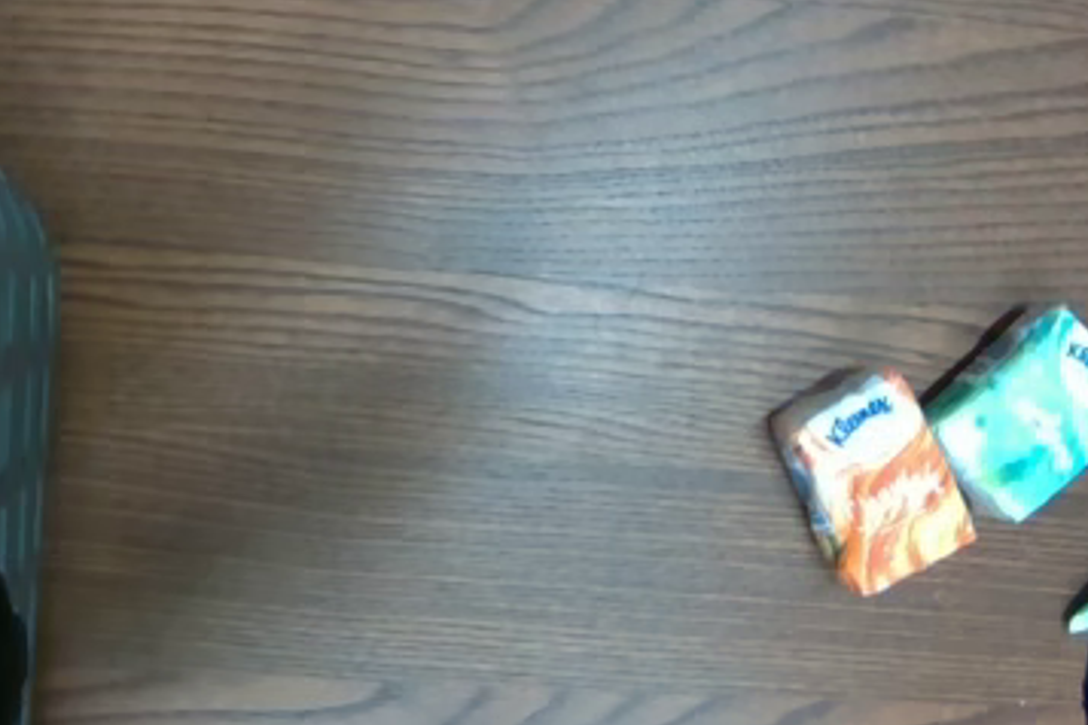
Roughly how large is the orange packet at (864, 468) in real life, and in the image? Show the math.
True size: about 8.0 cm
Edges: (821, 384), (918, 570)
Size in the image = sqrt((918 - 821)^2 + (570 - 384)^2) = 210 px
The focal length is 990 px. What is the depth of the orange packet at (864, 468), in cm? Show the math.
Depth = focal length * true size / size in the image = 990 * 8.0 / 210 = 37.7 cm
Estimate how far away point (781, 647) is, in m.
0.403
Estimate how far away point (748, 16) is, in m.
0.405
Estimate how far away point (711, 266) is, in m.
0.402
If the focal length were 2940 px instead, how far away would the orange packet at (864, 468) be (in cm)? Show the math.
Depth = focal length * true size / size in the image = 2940 * 8.0 / 210 = 112.0 cm
